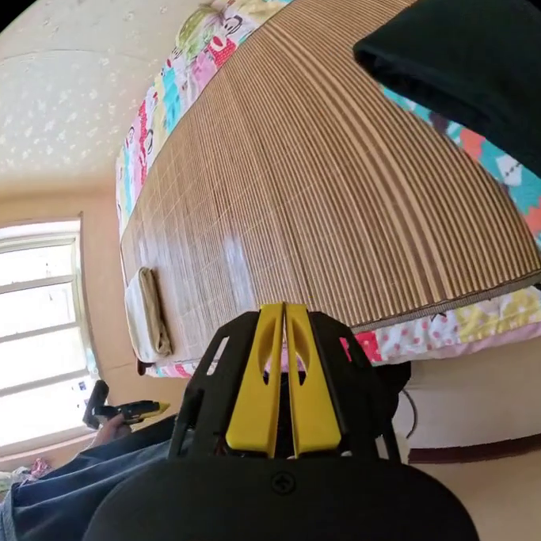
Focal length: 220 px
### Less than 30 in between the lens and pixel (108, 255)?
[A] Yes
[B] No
B

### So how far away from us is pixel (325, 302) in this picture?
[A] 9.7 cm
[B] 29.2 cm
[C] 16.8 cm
B

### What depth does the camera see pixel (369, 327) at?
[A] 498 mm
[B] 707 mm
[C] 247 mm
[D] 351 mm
C

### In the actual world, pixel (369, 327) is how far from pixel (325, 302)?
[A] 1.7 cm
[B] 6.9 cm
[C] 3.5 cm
B

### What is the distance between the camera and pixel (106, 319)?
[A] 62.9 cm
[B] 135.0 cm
B

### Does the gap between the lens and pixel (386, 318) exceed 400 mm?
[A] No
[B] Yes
A

